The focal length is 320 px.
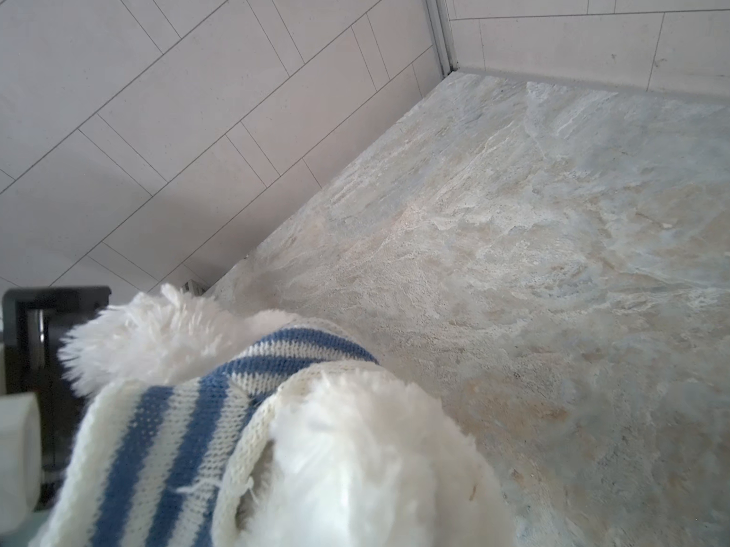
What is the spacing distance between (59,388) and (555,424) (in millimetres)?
344

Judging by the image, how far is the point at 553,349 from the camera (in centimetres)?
30.7

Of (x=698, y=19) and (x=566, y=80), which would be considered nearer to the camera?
(x=698, y=19)

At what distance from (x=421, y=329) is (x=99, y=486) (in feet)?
1.100

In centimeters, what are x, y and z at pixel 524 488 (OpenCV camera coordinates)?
(13.3, 16.8, 25.4)

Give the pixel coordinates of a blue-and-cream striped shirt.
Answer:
[162,448]

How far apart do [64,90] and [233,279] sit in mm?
357

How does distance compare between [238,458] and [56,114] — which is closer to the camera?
[238,458]

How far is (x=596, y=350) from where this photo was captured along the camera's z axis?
29.0 cm

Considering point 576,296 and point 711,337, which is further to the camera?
point 576,296

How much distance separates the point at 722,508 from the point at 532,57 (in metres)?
0.627

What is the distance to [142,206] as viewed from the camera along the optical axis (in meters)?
0.608

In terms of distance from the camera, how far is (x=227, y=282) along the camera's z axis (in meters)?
0.641

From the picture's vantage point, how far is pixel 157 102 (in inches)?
21.85

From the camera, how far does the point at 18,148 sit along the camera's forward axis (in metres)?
0.499

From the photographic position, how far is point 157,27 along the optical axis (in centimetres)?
52.0

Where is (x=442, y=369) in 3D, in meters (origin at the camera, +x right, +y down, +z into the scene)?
(0.085, 0.100, 0.344)

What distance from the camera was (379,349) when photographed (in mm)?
394
